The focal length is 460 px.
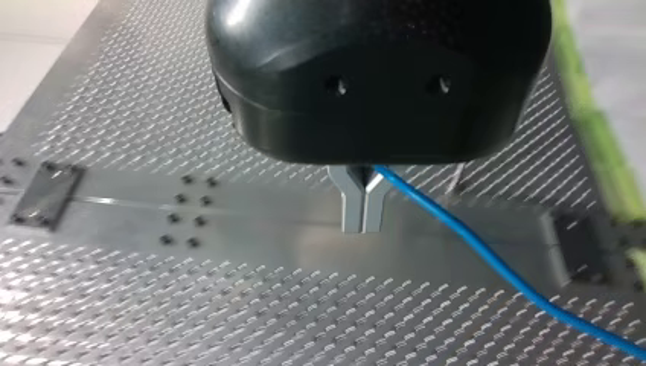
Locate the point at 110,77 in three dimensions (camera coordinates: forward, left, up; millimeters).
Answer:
(692, 324, 179)

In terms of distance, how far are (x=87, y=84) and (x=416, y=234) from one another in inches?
20.41

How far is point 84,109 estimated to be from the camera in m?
0.647

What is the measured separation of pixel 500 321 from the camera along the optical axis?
0.483 metres

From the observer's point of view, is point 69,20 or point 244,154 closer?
point 244,154

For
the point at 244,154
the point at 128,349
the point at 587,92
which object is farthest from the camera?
the point at 587,92

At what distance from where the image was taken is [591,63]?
0.788 m

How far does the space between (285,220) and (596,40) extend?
68.3 cm

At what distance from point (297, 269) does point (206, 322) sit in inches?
4.29

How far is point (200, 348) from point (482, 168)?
1.356 ft

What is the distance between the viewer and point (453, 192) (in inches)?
23.18

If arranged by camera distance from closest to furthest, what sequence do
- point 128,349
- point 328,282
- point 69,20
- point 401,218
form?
point 128,349 → point 328,282 → point 401,218 → point 69,20

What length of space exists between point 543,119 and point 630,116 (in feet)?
0.462

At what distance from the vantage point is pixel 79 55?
718 millimetres

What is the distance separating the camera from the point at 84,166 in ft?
1.904

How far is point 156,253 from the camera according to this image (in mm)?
511

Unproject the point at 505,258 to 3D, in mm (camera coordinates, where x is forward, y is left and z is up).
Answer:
(531, -202, -70)

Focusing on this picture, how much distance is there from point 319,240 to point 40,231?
312 mm

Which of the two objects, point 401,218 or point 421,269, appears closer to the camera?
point 421,269

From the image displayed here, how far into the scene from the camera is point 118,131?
62.3 cm

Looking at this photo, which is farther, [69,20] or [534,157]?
[69,20]

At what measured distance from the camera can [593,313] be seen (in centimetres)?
49.5

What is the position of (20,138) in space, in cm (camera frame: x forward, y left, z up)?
(60.6, 40.2, 7.8)
